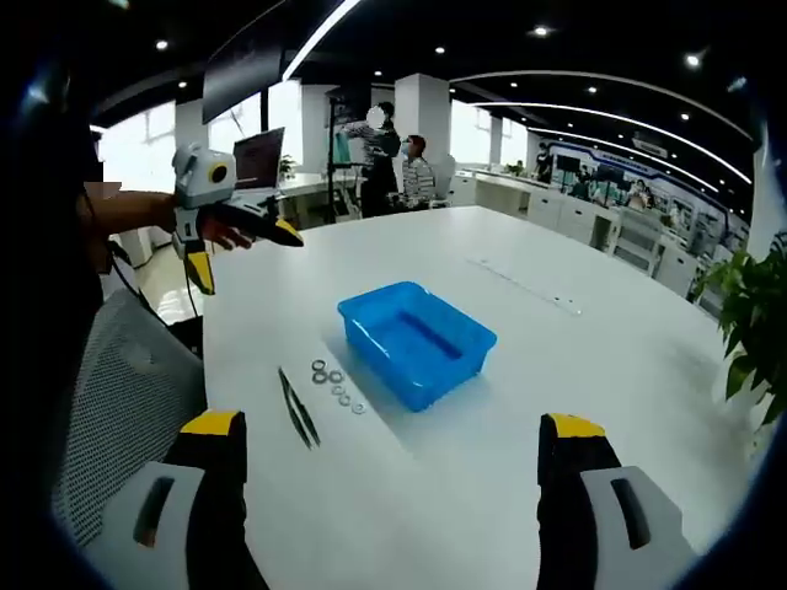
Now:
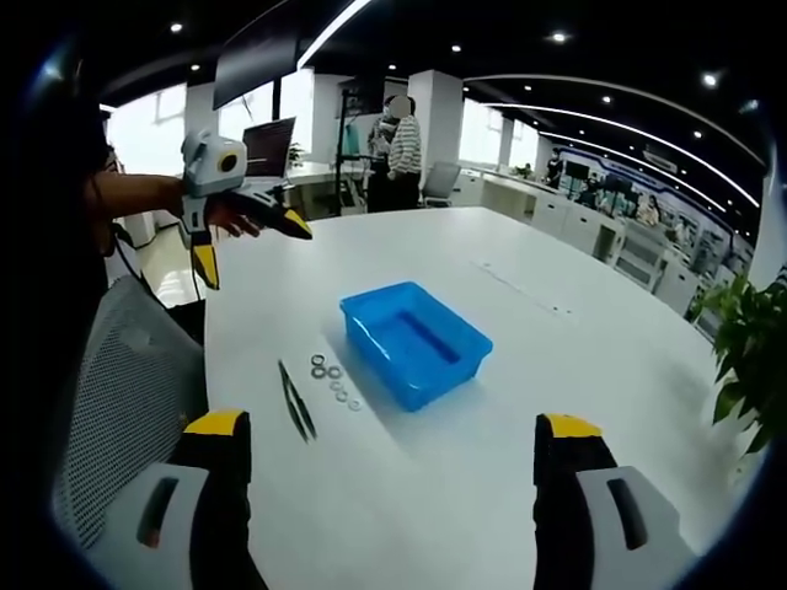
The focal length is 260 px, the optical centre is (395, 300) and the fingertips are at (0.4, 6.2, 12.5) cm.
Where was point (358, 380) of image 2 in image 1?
[360, 383]
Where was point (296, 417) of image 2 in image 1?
[298, 422]
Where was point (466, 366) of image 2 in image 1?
[470, 362]
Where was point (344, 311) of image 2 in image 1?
[343, 314]
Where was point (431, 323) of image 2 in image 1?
[431, 321]
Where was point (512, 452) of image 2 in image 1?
[521, 447]
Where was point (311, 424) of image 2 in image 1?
[314, 429]
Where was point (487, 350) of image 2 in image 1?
[491, 344]
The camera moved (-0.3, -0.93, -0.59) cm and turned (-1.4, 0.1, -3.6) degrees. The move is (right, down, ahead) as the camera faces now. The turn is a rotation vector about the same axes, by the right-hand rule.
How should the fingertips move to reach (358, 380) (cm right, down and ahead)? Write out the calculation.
In image 1: (360, 383)
Lens distortion: small
With the camera's turn undone = (360, 383) rotated by (1.4, -0.1, 3.6) degrees = (355, 374)
Parallax in y = 374 − 380 = -6 px, too small to triangulate
Estimated depth ≈ 29.4 cm
Right of the camera ≈ -4.4 cm
Down from the camera ≈ 9.4 cm
Offset = (right, down, depth) − fingertips = (-4.4, 9.4, 29.4) − (0.4, 6.2, 12.5) = (-4.8, 3.2, 16.9) cm
Is that point where the fingertips would close? no
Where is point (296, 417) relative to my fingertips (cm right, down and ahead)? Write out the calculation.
In image 1: (298, 422)
Lens distortion: too large to triangulate
Estimated depth ≈ 24.1 cm
Right of the camera ≈ -10.4 cm
Down from the camera ≈ 12.4 cm
Offset = (right, down, depth) − fingertips = (-10.4, 12.4, 24.1) − (0.4, 6.2, 12.5) = (-10.8, 6.2, 11.6) cm
Is that point where the fingertips would close? no
